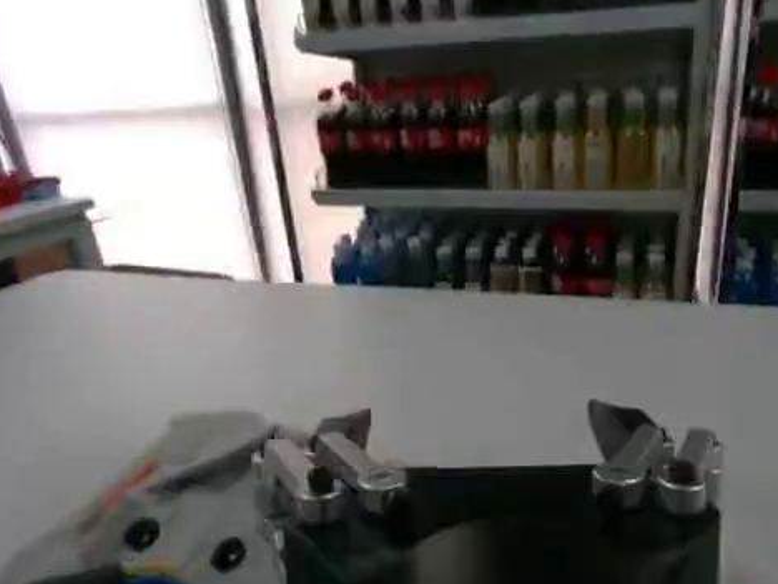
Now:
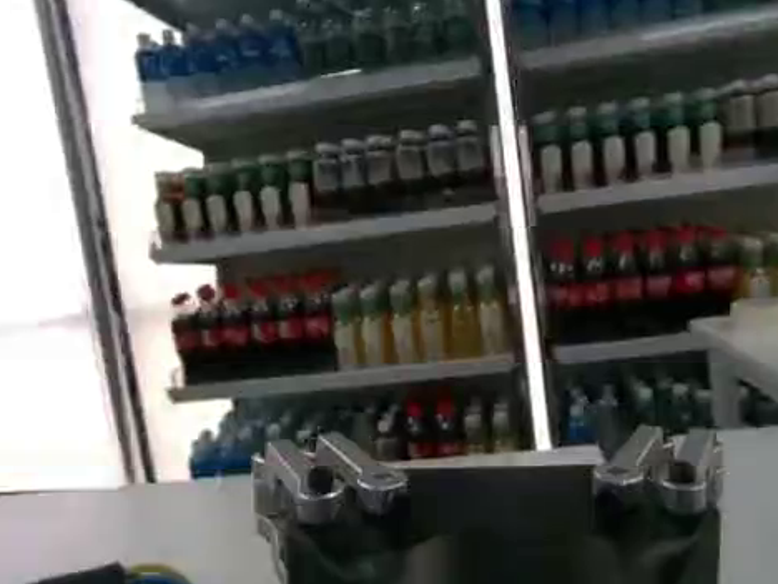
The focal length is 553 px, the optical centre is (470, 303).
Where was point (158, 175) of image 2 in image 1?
out of view
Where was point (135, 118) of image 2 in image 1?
out of view
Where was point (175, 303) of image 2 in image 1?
[321, 99]
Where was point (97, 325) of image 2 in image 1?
[230, 116]
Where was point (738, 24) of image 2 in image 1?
out of view
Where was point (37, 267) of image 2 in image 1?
[172, 52]
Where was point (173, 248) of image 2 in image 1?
[318, 36]
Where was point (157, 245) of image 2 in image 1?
[301, 30]
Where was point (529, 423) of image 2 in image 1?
[692, 269]
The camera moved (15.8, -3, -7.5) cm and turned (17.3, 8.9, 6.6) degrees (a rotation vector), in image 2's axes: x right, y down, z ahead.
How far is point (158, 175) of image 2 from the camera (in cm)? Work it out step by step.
In image 1: out of view, so can't triangulate
Depth by eye ≈ 140.8 cm
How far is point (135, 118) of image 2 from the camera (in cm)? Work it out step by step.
In image 1: out of view, so can't triangulate
Depth by eye ≈ 141.6 cm
